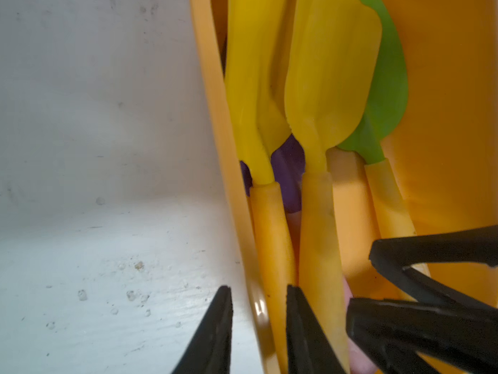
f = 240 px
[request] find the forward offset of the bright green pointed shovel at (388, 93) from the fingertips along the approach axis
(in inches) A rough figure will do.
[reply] 4 in or so.
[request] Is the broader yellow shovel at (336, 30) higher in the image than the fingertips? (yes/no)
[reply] Yes.
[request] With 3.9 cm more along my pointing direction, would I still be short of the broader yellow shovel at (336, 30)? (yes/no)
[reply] Yes.
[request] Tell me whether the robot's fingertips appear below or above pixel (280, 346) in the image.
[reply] In the image, the robot's fingertips are above pixel (280, 346).
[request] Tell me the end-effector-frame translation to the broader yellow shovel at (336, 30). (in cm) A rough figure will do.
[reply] Shift 4 cm right, 9 cm up and 9 cm forward.
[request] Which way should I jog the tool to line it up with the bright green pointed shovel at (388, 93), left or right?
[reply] Right, no doubt.
